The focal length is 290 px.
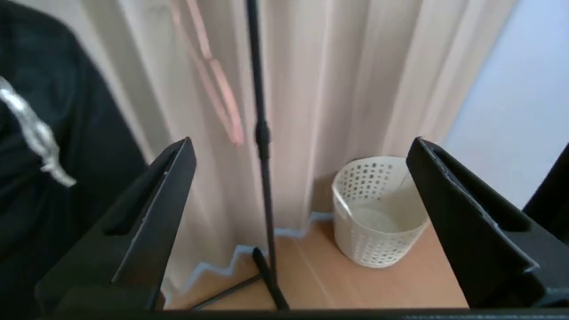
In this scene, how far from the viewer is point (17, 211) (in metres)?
0.437

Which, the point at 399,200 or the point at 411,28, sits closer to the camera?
the point at 411,28

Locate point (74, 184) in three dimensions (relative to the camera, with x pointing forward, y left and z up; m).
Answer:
(0.511, 0.365, -0.046)

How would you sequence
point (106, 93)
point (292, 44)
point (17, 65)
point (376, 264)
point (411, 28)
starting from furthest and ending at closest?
point (376, 264)
point (411, 28)
point (292, 44)
point (106, 93)
point (17, 65)

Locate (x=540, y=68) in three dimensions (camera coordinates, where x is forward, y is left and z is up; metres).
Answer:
(0.973, -0.870, 0.299)

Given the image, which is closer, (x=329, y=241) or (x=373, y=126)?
(x=373, y=126)

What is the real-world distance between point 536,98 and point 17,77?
4.571 feet

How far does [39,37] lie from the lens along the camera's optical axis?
41.2 cm

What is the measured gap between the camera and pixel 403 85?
100.4cm

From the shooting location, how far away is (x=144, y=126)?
0.666m

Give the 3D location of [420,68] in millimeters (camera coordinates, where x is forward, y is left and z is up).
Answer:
(982, -470, 305)

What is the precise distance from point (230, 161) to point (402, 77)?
63.0 cm

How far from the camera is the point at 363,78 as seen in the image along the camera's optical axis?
0.902 meters

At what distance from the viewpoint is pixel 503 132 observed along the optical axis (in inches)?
45.09

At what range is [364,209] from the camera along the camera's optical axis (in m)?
1.404

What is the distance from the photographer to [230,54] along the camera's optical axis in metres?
0.635

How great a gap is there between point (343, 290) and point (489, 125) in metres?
0.896

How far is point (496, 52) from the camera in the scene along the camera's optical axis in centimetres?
107.5

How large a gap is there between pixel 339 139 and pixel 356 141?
0.319 ft

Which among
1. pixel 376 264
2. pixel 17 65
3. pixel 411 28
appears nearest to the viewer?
pixel 17 65

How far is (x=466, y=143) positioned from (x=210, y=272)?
1262 mm

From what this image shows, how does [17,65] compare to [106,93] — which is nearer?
[17,65]

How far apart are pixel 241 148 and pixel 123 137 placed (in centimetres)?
31.9
